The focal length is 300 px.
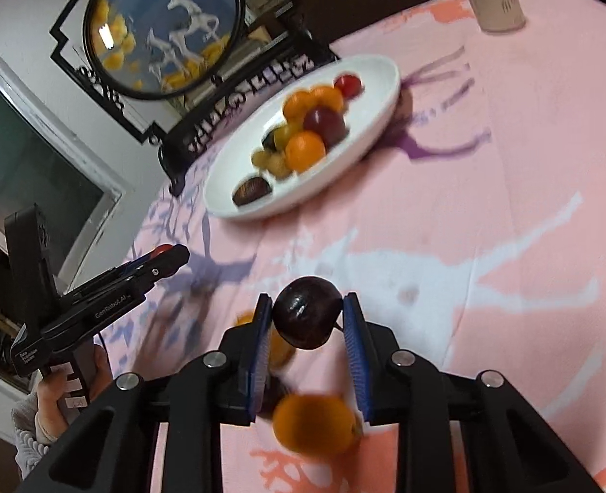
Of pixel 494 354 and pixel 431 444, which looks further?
pixel 494 354

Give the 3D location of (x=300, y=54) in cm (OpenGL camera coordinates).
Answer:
(-0.6, 32.8, -43.8)

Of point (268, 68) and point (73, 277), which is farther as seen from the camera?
point (73, 277)

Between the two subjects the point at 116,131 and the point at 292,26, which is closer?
the point at 292,26

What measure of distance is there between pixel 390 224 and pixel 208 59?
17.45 inches

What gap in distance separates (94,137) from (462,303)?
1523mm

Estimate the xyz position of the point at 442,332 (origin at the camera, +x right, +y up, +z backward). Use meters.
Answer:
(0.069, -0.044, -0.133)

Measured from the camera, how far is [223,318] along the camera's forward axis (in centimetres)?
24.2

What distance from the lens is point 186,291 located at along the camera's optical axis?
1.003ft

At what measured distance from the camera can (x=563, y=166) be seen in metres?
0.122

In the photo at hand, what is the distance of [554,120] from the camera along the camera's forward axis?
5.40 inches

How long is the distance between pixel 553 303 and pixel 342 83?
0.296 meters

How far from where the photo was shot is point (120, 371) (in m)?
0.309

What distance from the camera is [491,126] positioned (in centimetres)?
17.4

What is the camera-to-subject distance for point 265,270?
0.243 metres

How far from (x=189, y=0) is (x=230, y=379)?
0.542m

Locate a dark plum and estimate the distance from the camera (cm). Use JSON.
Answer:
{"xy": [306, 319], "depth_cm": 11.4}

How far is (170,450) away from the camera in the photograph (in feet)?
0.147
